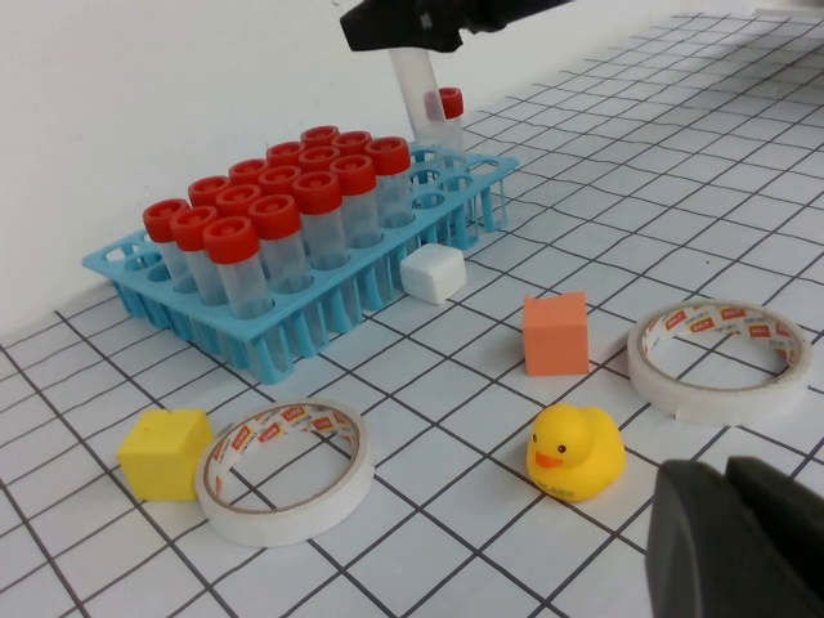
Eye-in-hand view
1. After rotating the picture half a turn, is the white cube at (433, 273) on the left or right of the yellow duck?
right
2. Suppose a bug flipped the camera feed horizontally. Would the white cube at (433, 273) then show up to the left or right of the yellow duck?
right
